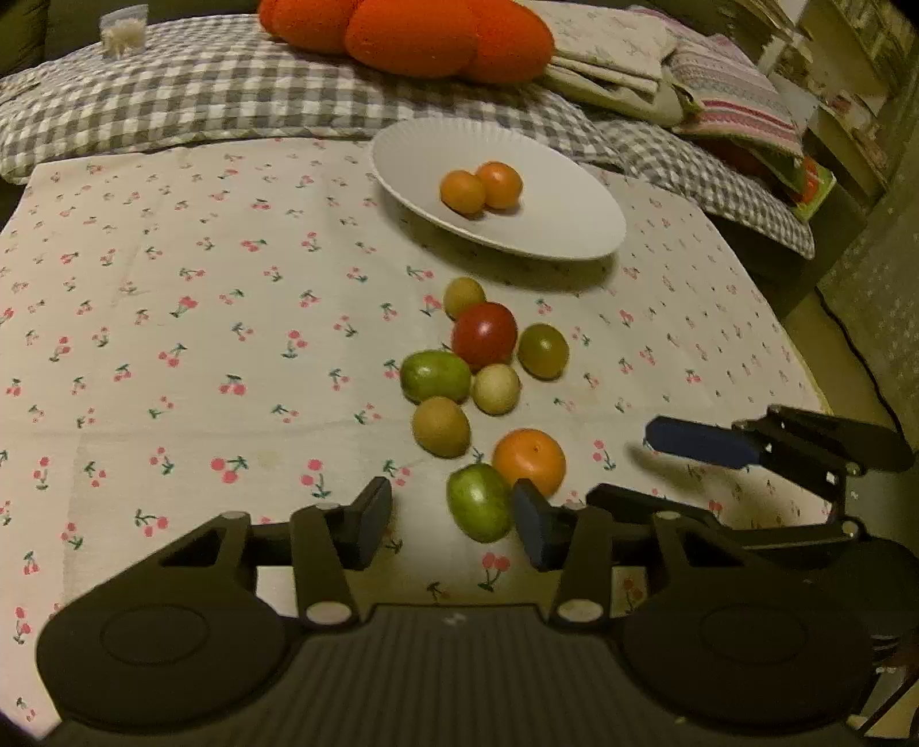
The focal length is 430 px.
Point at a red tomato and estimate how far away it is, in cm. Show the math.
Pixel: (483, 341)
Edge pixels: (451, 344), (516, 325)
Size in the image = √((516 − 451)² + (344 − 325)²) = 68 px
Physical size ≈ 3.8 cm
Distance = focal length × physical size ÷ size in the image = 430 × 3.8 ÷ 68 = 24.0 cm
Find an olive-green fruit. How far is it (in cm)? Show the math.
Pixel: (429, 374)
Edge pixels: (400, 377), (471, 375)
Size in the image = √((471 − 400)² + (377 − 375)²) = 71 px
Physical size ≈ 3.6 cm
Distance = focal length × physical size ÷ size in the image = 430 × 3.6 ÷ 71 = 21.8 cm
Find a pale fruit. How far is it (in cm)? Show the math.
Pixel: (495, 387)
Edge pixels: (496, 364), (496, 415)
Size in the image = 415 − 364 = 51 px
Physical size ≈ 2.7 cm
Distance = focal length × physical size ÷ size in the image = 430 × 2.7 ÷ 51 = 22.8 cm
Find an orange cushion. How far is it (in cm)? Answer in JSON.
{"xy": [403, 37], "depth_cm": 29.9}
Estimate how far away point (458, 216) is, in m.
0.31
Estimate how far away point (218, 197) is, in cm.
27.5
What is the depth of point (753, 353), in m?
0.34
